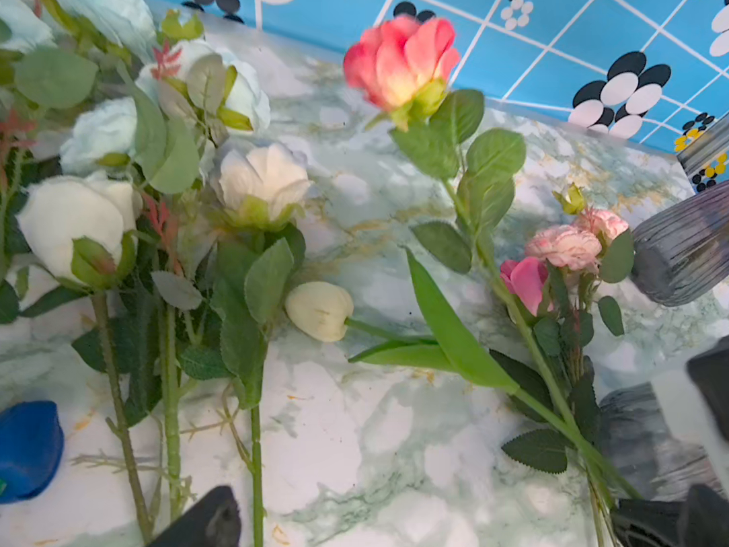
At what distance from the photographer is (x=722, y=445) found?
0.468ft

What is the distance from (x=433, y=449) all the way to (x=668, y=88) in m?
0.620

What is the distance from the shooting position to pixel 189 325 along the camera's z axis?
0.290 metres

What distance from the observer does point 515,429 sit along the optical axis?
14.02 inches

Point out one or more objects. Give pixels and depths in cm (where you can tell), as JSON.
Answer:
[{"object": "pink flower", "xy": [403, 58]}, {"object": "blue flower", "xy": [7, 450], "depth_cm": 24.0}]

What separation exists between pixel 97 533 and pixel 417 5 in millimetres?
488

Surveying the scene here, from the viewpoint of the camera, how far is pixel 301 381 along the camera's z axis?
0.320 metres

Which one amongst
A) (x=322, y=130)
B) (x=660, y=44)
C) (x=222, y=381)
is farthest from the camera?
(x=660, y=44)

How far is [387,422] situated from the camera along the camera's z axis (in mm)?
326

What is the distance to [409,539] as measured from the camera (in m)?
0.296

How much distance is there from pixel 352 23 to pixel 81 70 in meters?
0.281

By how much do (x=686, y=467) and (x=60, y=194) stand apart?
42.4 centimetres

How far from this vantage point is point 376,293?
14.61 inches

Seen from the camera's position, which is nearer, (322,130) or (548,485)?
(548,485)

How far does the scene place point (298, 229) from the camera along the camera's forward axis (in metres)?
0.376

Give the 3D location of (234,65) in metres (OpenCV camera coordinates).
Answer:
(-0.087, -0.137, 0.334)

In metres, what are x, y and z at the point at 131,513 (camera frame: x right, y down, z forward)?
(-0.114, 0.114, 0.263)

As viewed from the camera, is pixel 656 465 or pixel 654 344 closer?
pixel 656 465
